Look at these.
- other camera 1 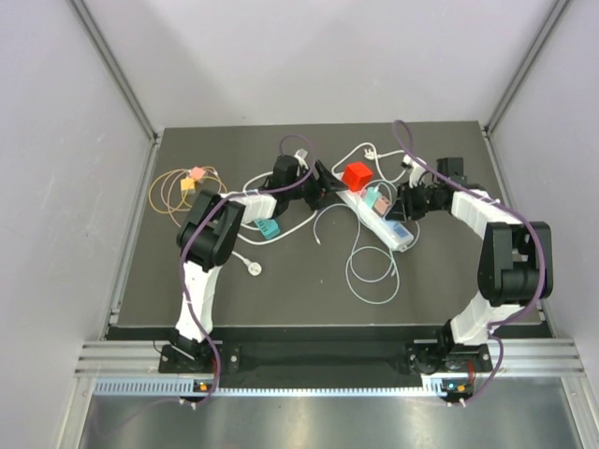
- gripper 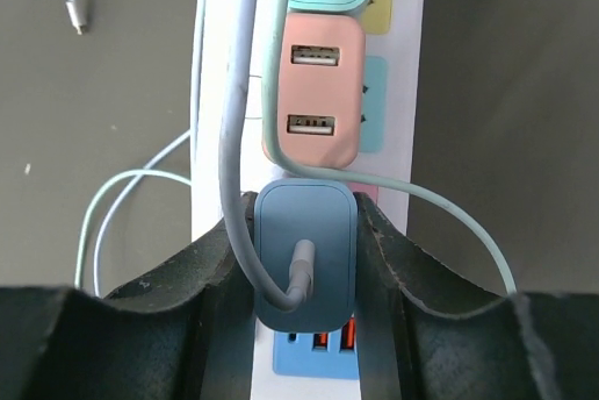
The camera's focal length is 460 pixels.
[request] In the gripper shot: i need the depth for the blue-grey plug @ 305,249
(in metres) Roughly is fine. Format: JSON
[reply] {"value_m": 0.11}
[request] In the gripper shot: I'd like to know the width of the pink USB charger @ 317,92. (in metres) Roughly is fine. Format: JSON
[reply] {"value_m": 0.02}
